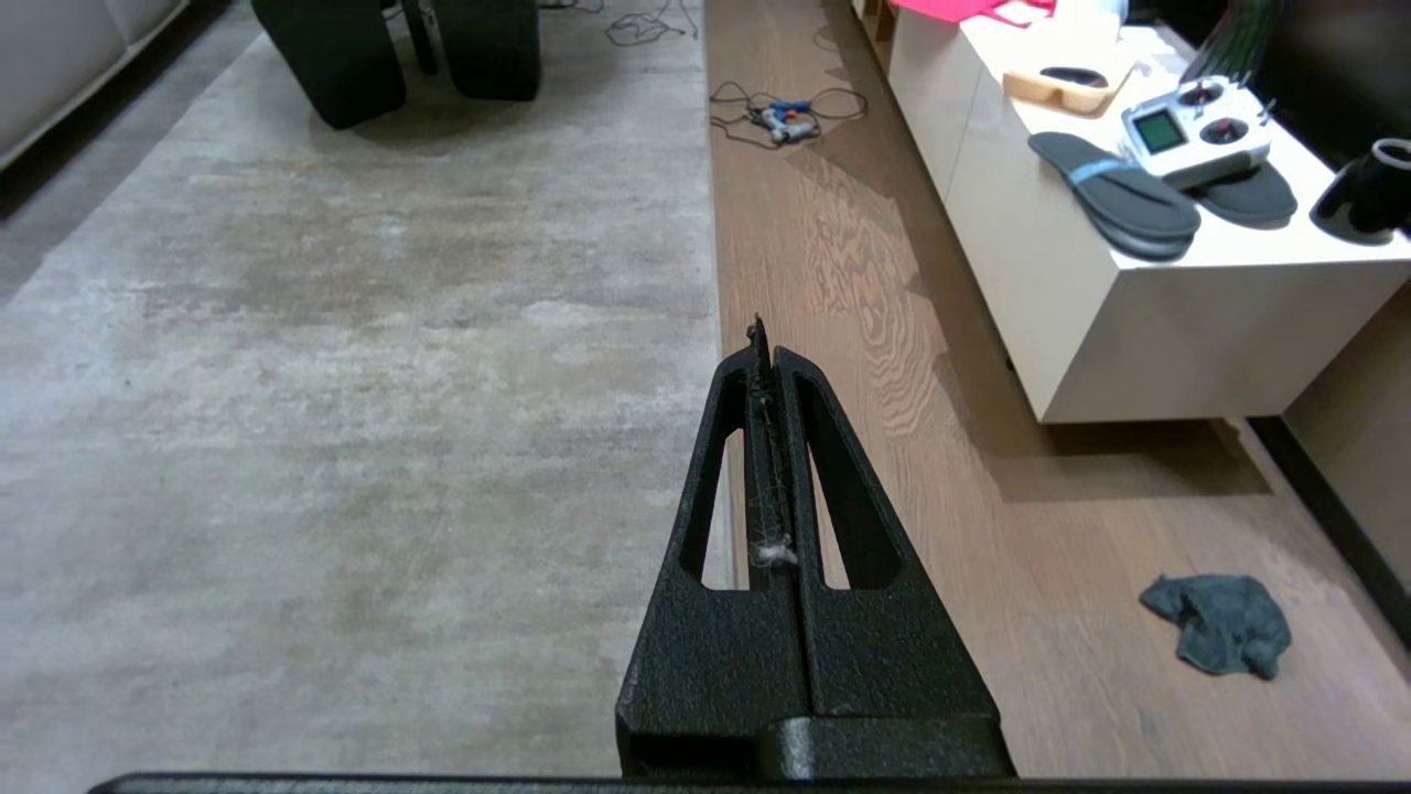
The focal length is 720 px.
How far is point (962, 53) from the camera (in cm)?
131.3
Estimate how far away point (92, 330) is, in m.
1.353
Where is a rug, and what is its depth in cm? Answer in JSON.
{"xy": [331, 365], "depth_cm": 129.0}
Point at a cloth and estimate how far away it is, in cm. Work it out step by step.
Location: (1218, 622)
Edges: (1209, 675), (1219, 575)
Size in the image = sqrt((1219 - 1209)**2 + (675 - 575)**2) = 100 px
Actual size ~ 13.1 cm
Depth = focal length * actual size / size in the image = 720 * 13.1 / 100 = 94.3 cm
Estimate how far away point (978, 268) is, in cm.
128.0
